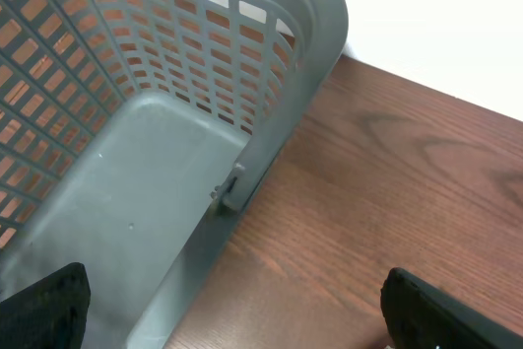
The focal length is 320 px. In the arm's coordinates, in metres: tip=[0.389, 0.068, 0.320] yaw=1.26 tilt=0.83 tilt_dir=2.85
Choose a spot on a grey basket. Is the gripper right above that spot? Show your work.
Grey basket: at (124, 99)
Going straight down, the gripper lands at: (245, 293)
Gap right in the image ≈ -0.173 m
Gap up in the image ≈ 0.258 m
Image right, in the arm's axes = (cos(yaw), sin(yaw)) = (cos(1.26), sin(1.26)) = (0.306, 0.952)
Image up, in the arm's axes = (-sin(yaw), cos(yaw)) = (-0.952, 0.306)
Move = gap right × image right + gap up × image up = -0.173 × (0.306, 0.952) + 0.258 × (-0.952, 0.306) = (-0.299, -0.086) m
Target = tip + move = (0.389, 0.068) + (-0.299, -0.086) = (0.090, -0.018) m
Length of the move = √((-0.299)² + (-0.086)²) = 0.311 m
Lined up (within 0.02 m)? 0.311 ≥ 0.02, so no
